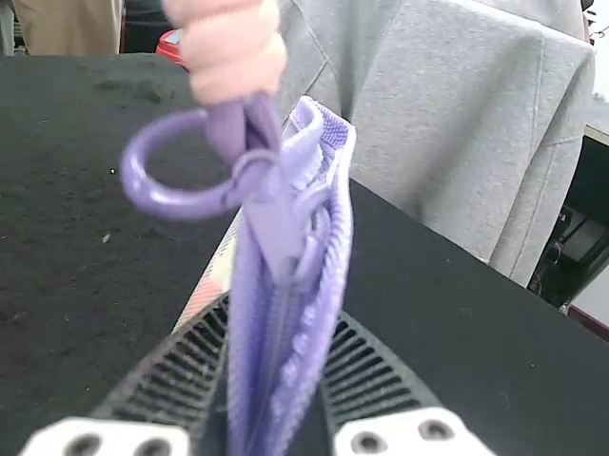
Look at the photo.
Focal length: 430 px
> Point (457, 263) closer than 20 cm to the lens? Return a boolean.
False
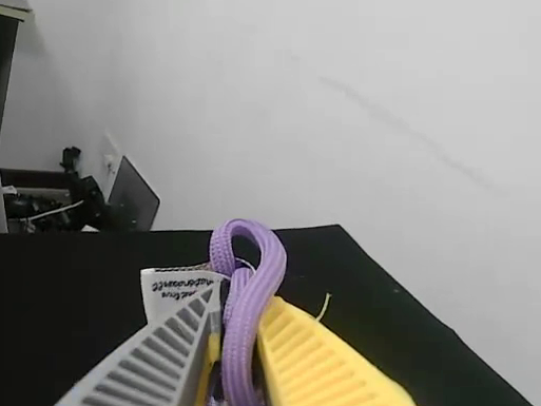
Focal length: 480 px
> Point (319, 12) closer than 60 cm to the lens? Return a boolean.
False
